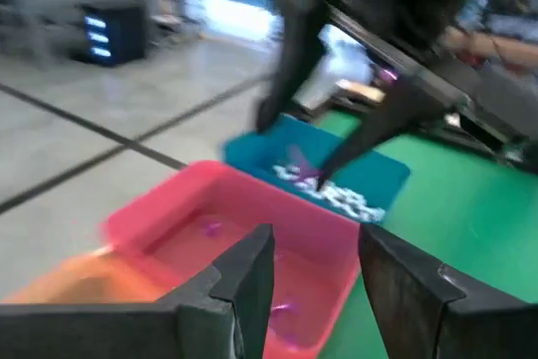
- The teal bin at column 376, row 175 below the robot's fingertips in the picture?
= no
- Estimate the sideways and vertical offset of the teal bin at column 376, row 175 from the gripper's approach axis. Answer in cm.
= 10.2 to the right, then 7.6 down
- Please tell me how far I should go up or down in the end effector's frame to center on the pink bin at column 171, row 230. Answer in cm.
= 10.3 down
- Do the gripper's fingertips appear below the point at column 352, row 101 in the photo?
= yes
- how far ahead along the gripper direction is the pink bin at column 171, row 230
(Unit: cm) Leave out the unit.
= 19.4
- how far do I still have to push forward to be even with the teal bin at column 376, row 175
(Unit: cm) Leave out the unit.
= 29.1
